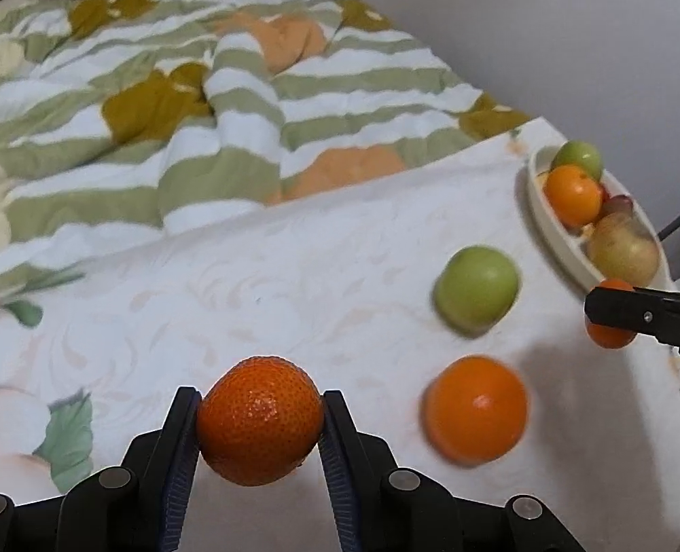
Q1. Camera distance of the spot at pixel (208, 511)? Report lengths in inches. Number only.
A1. 6.4

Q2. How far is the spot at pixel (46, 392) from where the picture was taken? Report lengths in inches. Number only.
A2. 6.5

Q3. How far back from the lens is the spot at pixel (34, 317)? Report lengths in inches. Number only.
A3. 7.2

